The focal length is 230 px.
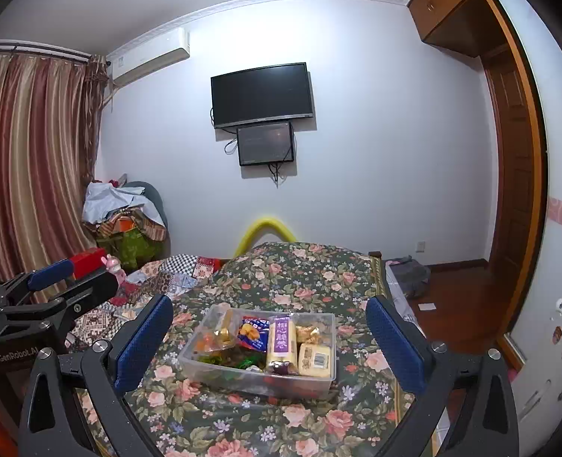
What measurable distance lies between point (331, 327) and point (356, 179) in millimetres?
1400

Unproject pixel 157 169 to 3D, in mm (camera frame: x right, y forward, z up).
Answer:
(-1049, 1732, 516)

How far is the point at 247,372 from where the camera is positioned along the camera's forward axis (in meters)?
0.29

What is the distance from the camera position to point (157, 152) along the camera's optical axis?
169.2 centimetres

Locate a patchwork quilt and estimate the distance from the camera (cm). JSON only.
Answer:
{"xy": [170, 277], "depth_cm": 112.0}

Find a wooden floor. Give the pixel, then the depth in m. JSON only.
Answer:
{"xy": [458, 303], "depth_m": 1.259}

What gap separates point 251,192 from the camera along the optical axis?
67.31 inches

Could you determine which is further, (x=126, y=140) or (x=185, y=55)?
(x=126, y=140)

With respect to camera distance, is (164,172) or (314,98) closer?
(314,98)

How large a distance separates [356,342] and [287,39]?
1919 mm

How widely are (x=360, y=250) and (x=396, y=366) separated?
177.0 cm

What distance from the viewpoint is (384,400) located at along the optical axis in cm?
27.3

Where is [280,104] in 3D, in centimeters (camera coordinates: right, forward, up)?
(0.4, 144.2, 85.6)

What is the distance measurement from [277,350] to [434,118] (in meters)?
1.93

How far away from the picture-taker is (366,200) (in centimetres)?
163.5

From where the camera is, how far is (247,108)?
1.47 m

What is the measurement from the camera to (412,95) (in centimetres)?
135.1

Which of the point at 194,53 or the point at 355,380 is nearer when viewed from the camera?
the point at 355,380

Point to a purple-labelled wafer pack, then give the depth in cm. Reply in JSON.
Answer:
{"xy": [282, 339], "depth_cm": 33.1}

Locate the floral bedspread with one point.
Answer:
(237, 434)

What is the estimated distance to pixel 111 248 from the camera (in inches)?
56.41

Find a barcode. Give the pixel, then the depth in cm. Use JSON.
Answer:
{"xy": [319, 361], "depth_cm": 32.0}

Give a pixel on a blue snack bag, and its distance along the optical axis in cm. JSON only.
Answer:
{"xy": [253, 333], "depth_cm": 35.6}
